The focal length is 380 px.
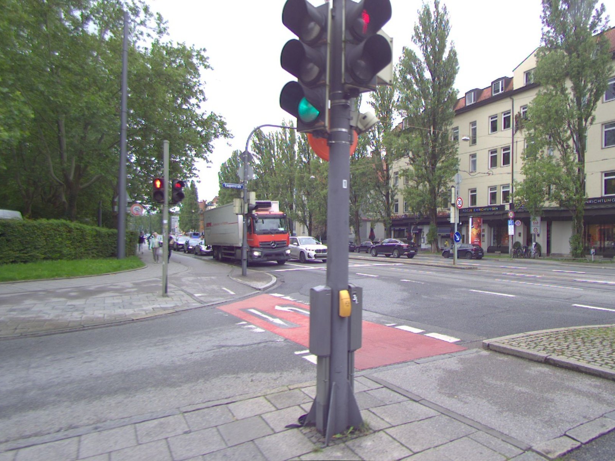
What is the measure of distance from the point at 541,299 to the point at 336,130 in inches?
344

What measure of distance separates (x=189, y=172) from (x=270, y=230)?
72.4 ft

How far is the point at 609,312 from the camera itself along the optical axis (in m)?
7.39

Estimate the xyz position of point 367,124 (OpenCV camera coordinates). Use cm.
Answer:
(44, -74, 273)

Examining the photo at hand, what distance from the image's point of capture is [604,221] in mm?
34930

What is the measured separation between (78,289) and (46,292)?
0.70 meters

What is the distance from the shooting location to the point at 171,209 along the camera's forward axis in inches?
1219

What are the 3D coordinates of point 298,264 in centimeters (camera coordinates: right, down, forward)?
(-46, 174, 2030)

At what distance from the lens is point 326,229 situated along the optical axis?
2.78 metres

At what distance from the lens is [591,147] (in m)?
34.4

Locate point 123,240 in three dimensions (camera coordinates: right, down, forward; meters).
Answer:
(-10.65, 0.55, 22.81)

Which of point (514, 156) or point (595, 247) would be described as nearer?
point (595, 247)

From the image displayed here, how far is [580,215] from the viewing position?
114ft

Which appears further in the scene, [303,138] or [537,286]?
[537,286]

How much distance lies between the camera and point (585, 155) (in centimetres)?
3488

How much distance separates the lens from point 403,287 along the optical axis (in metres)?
11.4

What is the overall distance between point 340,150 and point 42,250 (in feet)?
60.7

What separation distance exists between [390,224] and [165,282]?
2082 inches

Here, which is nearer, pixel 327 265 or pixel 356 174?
pixel 327 265

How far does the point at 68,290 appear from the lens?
9.89 meters

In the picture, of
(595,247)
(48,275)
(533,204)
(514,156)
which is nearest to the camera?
(48,275)

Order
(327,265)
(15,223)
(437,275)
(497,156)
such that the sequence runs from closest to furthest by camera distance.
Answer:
(327,265) → (437,275) → (15,223) → (497,156)

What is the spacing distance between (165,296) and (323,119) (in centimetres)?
791
